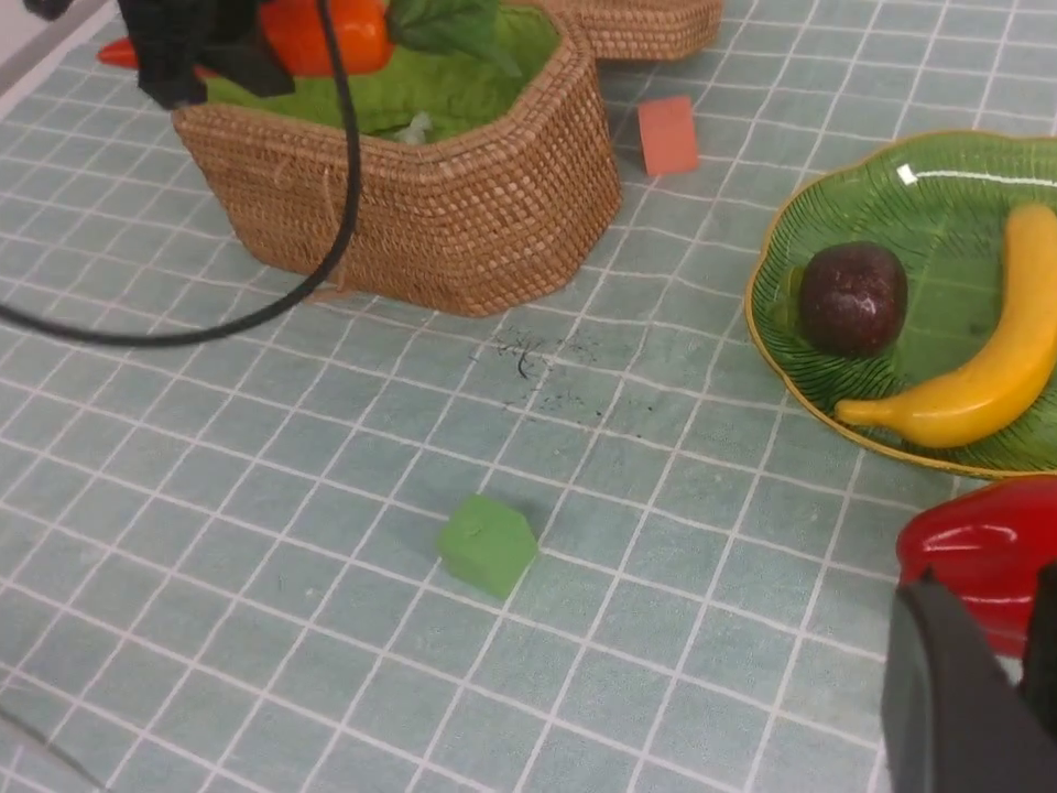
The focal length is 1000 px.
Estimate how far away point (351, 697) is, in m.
0.50
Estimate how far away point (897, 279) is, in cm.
52.8
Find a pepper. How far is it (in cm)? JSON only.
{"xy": [1008, 539], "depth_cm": 41.4}
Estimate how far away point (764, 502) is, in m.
0.52
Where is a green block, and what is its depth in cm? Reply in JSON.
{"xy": [488, 541], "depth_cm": 49.8}
